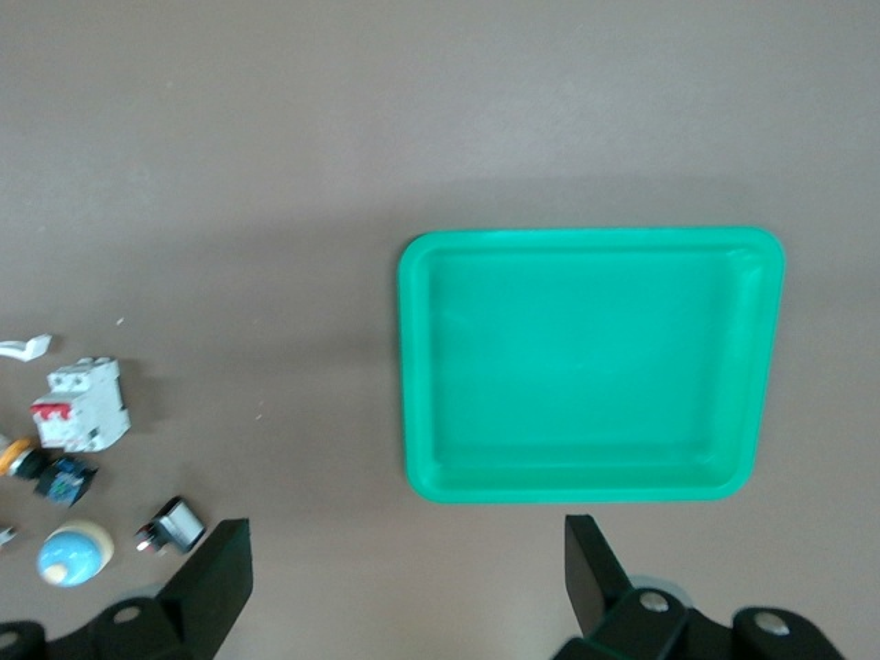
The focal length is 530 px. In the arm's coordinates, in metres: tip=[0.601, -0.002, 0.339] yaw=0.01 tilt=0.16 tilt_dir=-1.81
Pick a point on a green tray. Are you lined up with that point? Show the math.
Green tray: at (585, 365)
Spot straight below the gripper: (442, 299)
Offset right in the picture ≈ 0.136 m
Offset up in the picture ≈ -0.065 m
Picture right, in the arm's axes = (cos(yaw), sin(yaw)) = (cos(0.01), sin(0.01)) = (1.000, 0.010)
Picture up, in the arm's axes = (-sin(yaw), cos(yaw)) = (-0.010, 1.000)
Move = offset right × picture right + offset up × picture up = 0.136 × (1.000, 0.010) + (-0.065) × (-0.010, 1.000) = (0.137, -0.064) m
New position = tip + move = (0.601, -0.002) + (0.137, -0.064) = (0.738, -0.066) m
Distance to move = √(0.137² + (-0.064)²) = 0.151 m
Lined up (within 0.02 m)? 0.151 ≥ 0.02, so no
